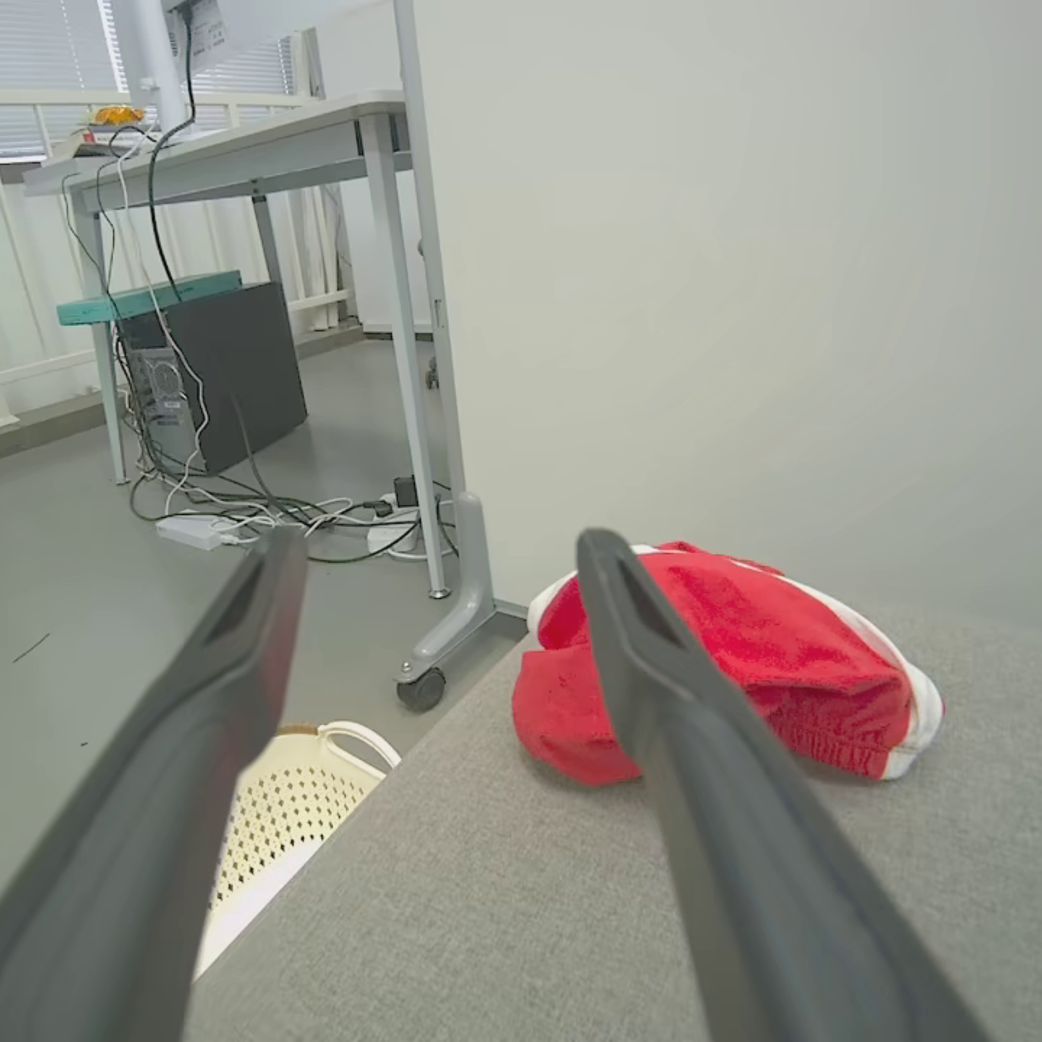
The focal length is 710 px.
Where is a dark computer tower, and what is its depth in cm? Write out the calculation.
Position in the image: (233, 335)
Opposite edges: (138, 400), (297, 364)
Size in pixels = sqrt((297 - 138)^2 + (400 - 364)^2) = 163 px
Real size: about 44.4 cm
Distance = focal length * real size / size in pixels = 710 * 44.4 / 163 = 193.4 cm
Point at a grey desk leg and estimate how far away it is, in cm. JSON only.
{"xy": [375, 128], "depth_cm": 99.1}
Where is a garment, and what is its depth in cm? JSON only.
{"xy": [844, 699], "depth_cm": 28.4}
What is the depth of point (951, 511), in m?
0.644
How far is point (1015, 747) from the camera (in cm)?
30.5
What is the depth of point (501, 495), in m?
0.963
